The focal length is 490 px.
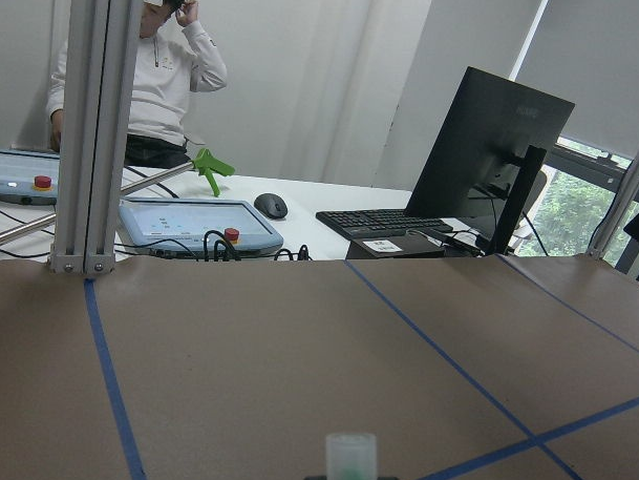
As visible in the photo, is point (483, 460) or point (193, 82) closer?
point (483, 460)

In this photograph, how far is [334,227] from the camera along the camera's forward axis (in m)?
1.221

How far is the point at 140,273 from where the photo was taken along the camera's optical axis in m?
0.614

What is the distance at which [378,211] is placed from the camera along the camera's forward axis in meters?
1.402

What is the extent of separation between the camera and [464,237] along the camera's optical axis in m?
1.365

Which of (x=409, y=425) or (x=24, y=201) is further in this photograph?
(x=24, y=201)

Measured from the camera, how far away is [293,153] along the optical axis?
2.803 m

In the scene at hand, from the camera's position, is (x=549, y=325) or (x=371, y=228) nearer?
(x=549, y=325)

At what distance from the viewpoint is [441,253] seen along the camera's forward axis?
3.629ft

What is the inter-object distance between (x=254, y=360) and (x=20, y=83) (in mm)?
2121

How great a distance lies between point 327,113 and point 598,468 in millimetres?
2330

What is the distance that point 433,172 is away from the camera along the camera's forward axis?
98.6 cm

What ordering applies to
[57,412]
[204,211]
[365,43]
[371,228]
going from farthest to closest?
1. [365,43]
2. [371,228]
3. [204,211]
4. [57,412]

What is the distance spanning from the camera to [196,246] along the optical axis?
894 mm

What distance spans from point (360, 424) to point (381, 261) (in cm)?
41.7

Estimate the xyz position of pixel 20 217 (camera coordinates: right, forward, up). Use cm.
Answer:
(-53.8, 87.2, 4.0)

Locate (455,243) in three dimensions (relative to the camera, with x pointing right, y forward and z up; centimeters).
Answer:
(33.9, 121.2, -0.8)

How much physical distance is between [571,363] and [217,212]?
729 millimetres

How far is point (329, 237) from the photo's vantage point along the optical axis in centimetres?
116.5

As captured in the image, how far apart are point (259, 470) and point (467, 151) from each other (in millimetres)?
814

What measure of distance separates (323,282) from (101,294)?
31.2 cm

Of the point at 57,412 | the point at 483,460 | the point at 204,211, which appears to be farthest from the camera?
the point at 204,211

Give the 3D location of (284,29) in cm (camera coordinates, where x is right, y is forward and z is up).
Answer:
(-17.8, 251.7, 108.2)
